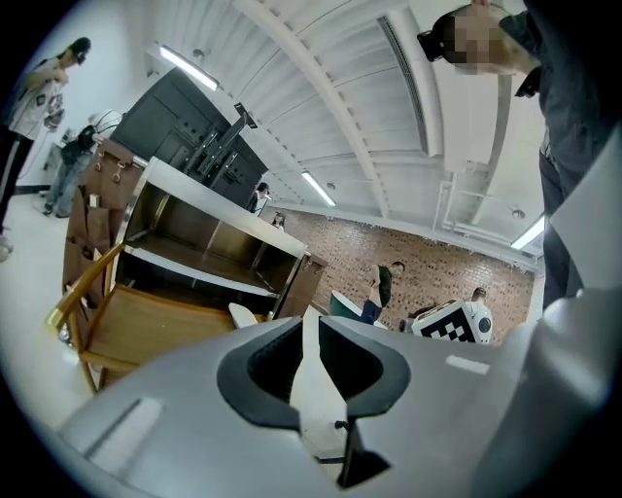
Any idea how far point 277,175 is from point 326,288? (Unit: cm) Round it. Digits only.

384

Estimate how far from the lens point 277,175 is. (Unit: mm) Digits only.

4514

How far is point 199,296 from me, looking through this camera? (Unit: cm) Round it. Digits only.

83

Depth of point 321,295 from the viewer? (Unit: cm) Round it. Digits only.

365

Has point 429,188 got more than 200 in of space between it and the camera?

no

